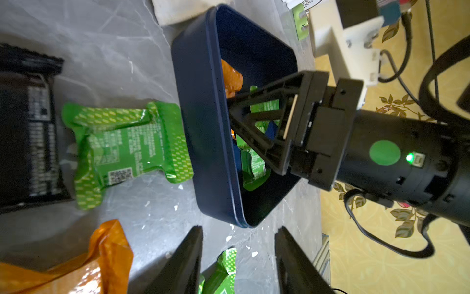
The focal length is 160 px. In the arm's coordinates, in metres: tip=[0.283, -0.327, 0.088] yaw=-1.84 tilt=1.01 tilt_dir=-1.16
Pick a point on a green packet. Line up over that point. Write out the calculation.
Green packet: pixel (129, 142)
Where the gripper would land: (164, 209)
Error right in the picture ≈ -0.035 m
Error up in the picture ≈ 0.053 m
Picture right, in the arm's axes = (cos(yaw), sin(yaw)) = (cos(-1.84), sin(-1.84)) = (-0.266, -0.964)
Picture up, in the arm's axes = (-sin(yaw), cos(yaw)) = (0.964, -0.266)
Move = error right × picture right + error up × picture up = -0.035 × (-0.266, -0.964) + 0.053 × (0.964, -0.266) = (0.060, 0.020) m
Goal = tip + move = (0.283, -0.327) + (0.060, 0.020) = (0.343, -0.307) m
Distance to move = √(0.060² + 0.020²) = 0.063 m
Already lined up (within 0.02 m)? 0.063 ≥ 0.02, so no
